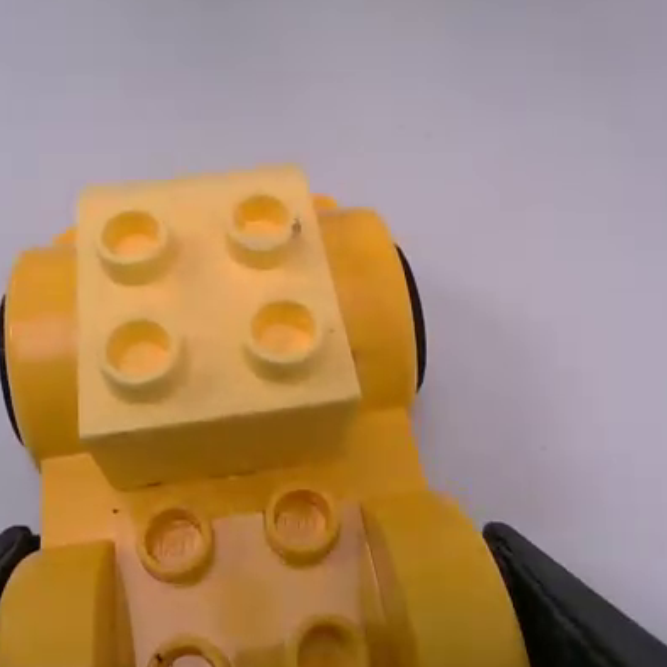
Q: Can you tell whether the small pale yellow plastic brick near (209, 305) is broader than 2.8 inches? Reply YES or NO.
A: NO
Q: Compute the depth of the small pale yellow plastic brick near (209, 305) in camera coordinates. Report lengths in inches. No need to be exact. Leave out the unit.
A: 3
